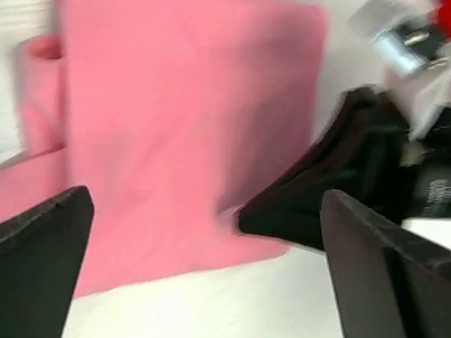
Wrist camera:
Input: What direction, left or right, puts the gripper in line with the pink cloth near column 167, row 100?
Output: Left
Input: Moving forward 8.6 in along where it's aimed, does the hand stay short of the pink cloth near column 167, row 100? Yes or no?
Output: No
